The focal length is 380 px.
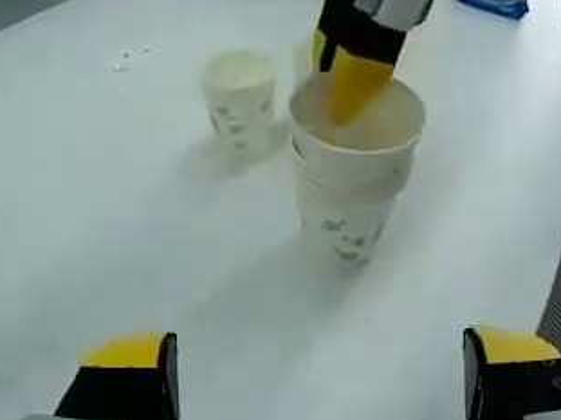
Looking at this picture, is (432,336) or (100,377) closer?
(100,377)

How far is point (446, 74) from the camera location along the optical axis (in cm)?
45.6

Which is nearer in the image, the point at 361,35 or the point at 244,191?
the point at 361,35

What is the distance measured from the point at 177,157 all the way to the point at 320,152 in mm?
205

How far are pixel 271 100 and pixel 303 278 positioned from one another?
0.158 meters

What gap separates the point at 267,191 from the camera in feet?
1.058

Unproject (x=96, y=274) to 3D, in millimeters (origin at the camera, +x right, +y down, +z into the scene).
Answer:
(-142, 53, 270)

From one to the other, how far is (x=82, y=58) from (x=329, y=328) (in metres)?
0.571

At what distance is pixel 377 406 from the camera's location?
0.201 metres

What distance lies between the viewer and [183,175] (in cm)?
34.0

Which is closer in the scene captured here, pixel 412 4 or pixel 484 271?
pixel 412 4

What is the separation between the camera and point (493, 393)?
0.071m

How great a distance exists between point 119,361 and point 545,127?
0.479m

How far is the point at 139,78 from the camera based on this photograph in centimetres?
47.3

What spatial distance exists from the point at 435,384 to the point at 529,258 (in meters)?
0.135

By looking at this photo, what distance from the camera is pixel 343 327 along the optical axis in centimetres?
23.9

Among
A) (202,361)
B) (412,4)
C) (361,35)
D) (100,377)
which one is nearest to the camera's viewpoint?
(100,377)

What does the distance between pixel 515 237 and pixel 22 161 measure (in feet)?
1.656

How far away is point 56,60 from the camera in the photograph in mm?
549

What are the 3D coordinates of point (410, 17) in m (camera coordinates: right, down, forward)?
(0.059, -0.088, 0.153)

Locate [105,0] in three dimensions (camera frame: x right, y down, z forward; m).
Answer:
(-0.459, -0.506, 0.789)

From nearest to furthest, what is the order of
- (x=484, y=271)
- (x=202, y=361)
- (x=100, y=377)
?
1. (x=100, y=377)
2. (x=202, y=361)
3. (x=484, y=271)

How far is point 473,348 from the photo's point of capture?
92 mm
